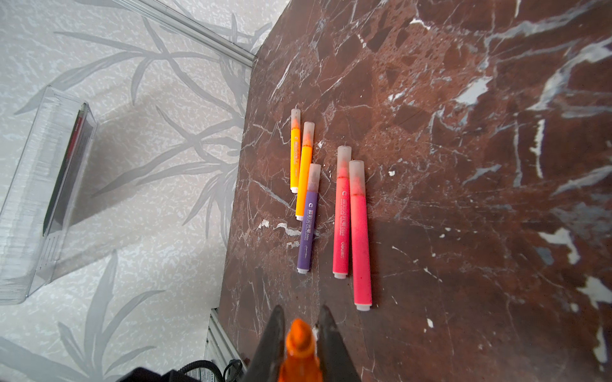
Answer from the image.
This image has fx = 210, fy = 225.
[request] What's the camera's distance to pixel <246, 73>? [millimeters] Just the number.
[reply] 711
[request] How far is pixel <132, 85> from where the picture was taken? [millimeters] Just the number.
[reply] 545
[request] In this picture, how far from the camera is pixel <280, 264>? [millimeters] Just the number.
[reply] 337
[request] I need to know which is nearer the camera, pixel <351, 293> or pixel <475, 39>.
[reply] pixel <475, 39>
